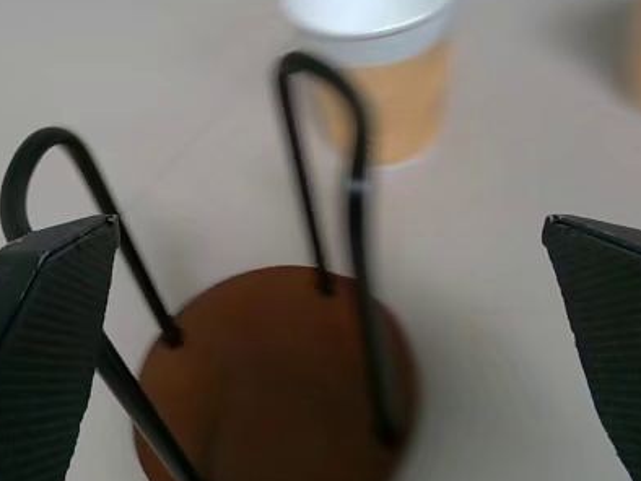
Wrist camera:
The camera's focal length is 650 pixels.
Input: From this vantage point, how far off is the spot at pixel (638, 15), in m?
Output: 0.278 metres
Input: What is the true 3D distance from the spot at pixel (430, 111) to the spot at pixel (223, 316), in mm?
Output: 137 millimetres
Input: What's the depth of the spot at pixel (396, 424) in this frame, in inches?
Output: 8.4 inches
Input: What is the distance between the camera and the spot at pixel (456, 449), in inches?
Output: 8.4 inches
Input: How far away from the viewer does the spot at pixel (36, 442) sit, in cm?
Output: 7.1 centimetres
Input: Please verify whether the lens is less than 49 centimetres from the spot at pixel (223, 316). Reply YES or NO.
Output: YES
